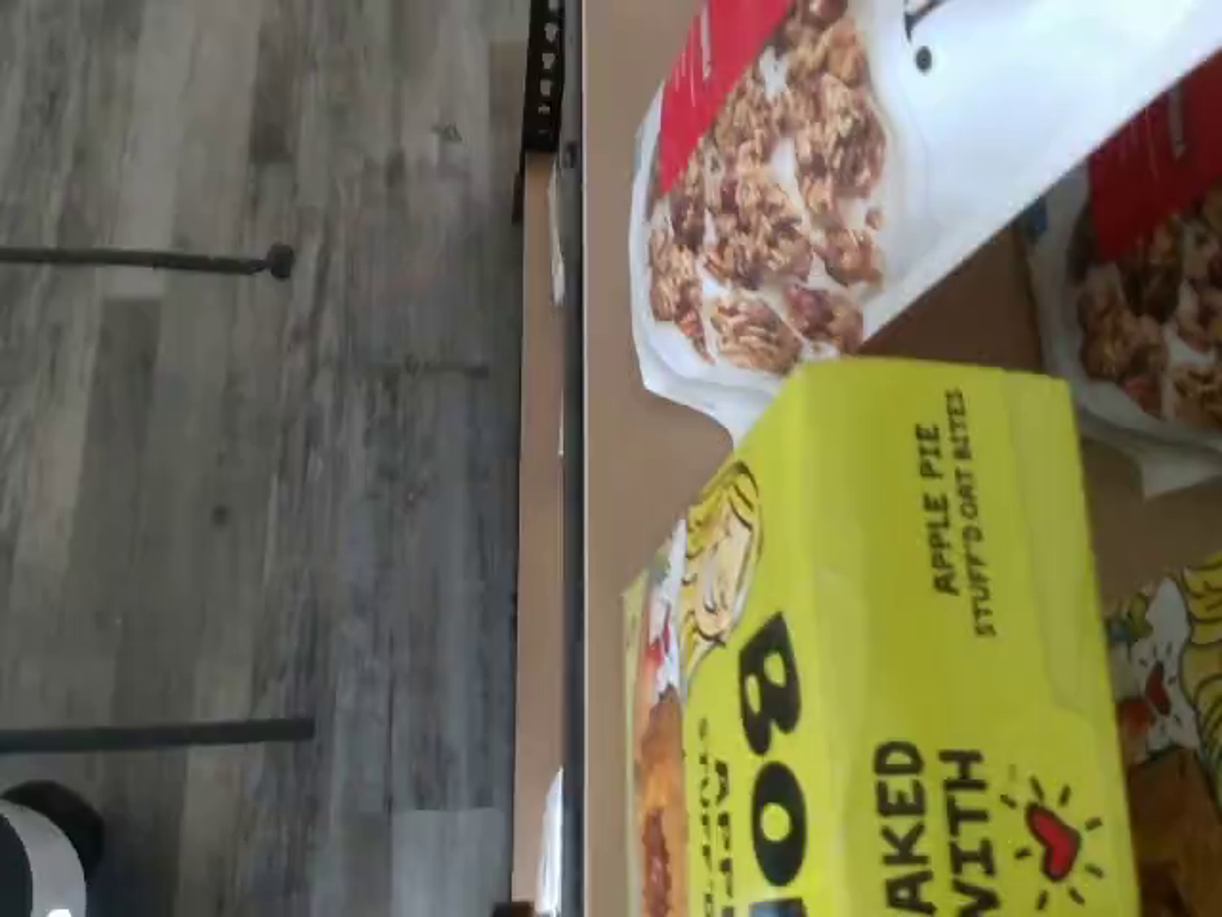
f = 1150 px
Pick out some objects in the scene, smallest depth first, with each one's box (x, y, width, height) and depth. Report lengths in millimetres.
- yellow snack box: [624, 359, 514, 558], 170 mm
- white granola bag: [630, 0, 592, 437], 256 mm
- white granola bag: [1023, 55, 199, 396], 327 mm

